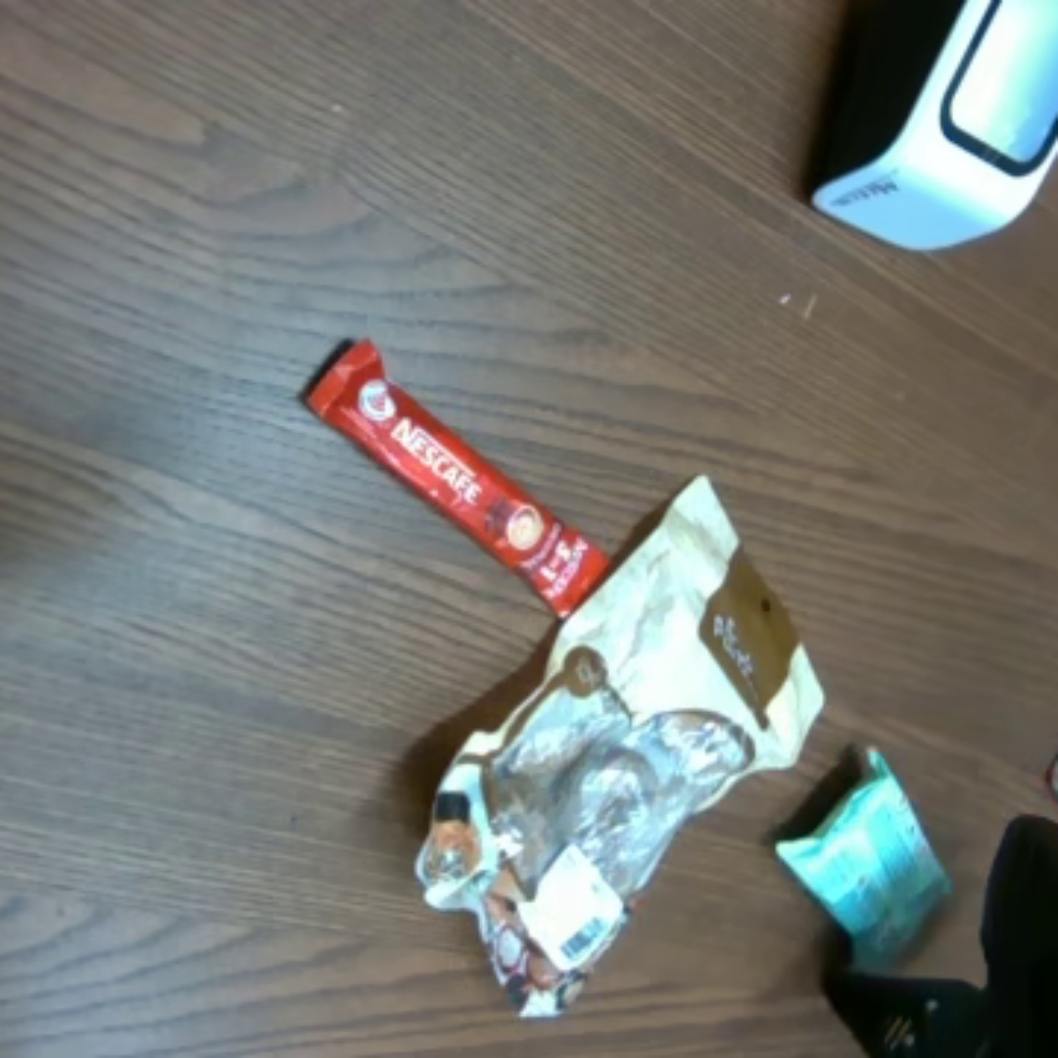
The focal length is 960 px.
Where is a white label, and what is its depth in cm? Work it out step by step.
Pixel: (574, 909)
Edges: (539, 943), (603, 879)
Apparent span = sqrt((603 - 539)^2 + (943 - 879)^2) = 91 px
True span: about 3.9 cm
Distance from the camera = focal length * true span / apparent span = 960 * 3.9 / 91 = 41.1 cm
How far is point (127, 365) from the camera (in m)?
0.335
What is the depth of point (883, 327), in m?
0.494
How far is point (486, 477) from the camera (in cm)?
39.0
